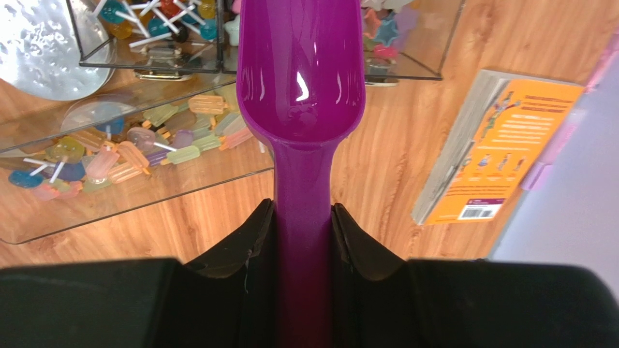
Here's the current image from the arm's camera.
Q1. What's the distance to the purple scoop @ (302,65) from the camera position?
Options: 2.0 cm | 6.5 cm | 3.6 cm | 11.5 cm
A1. 11.5 cm

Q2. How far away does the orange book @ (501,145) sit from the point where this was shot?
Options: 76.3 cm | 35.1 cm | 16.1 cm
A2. 35.1 cm

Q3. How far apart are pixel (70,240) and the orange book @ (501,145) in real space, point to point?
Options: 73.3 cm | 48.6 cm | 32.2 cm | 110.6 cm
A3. 48.6 cm

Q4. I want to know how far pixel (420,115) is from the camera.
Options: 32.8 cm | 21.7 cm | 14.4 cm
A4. 32.8 cm

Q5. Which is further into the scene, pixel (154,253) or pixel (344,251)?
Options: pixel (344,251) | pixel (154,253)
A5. pixel (154,253)

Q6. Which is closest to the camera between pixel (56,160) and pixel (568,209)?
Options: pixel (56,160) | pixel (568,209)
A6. pixel (56,160)

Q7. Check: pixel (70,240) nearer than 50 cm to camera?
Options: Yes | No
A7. Yes

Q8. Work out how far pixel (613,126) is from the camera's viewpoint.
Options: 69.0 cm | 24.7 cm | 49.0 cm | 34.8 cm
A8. 34.8 cm

